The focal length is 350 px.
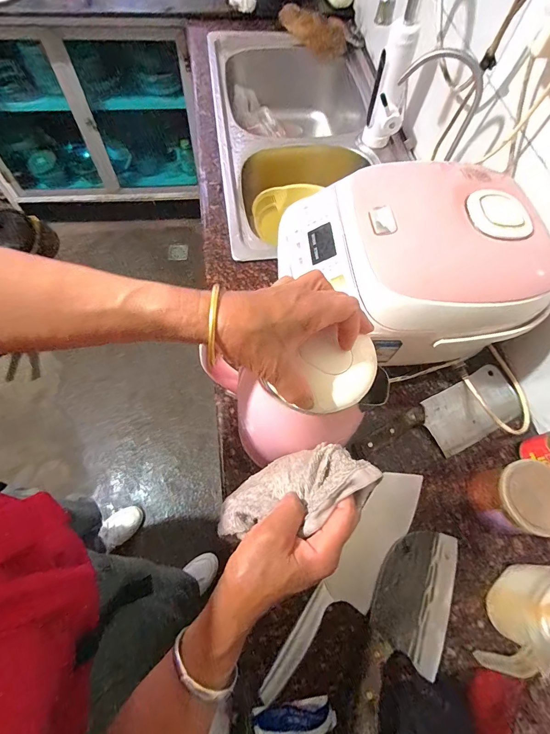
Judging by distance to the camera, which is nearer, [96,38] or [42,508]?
[42,508]

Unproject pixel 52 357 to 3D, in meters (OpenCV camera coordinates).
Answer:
(-0.888, -0.038, 1.402)

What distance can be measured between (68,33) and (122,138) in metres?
0.427

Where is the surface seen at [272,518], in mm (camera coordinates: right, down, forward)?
(-2, 113, 262)

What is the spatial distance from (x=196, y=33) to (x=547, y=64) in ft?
3.251

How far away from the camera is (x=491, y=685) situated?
0.468 m

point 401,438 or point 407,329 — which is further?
point 401,438

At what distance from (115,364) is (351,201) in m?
1.228

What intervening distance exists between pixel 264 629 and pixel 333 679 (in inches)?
3.64

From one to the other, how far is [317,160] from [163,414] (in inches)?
38.98

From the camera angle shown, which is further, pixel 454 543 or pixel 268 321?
pixel 454 543

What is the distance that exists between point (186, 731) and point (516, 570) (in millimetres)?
409

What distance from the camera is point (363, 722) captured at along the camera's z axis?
0.374m

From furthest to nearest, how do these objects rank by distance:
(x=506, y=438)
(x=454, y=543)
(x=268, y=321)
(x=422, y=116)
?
(x=422, y=116) → (x=506, y=438) → (x=454, y=543) → (x=268, y=321)

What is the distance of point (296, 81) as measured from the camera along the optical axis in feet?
3.508

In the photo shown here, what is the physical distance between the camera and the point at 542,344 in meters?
0.517

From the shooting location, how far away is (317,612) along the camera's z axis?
0.424m

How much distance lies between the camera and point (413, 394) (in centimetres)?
56.5

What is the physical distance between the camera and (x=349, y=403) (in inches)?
11.72

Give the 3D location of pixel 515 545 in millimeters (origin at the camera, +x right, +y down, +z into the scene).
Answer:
(328, 244, 480)

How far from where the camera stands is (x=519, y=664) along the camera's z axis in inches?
14.54

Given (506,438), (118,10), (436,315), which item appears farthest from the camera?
(118,10)

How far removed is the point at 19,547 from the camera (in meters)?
0.252
